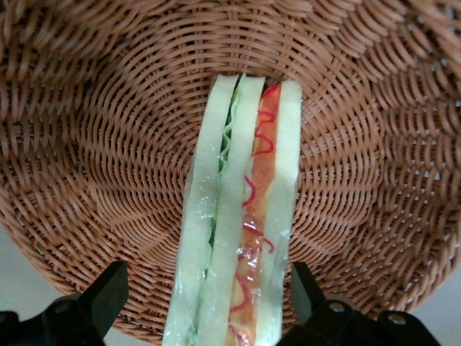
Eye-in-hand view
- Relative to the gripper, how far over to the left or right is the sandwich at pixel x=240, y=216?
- 1.6 centimetres to the right
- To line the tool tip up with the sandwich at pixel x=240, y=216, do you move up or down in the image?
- Up
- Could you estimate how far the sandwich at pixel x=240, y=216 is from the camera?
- 12.9 centimetres
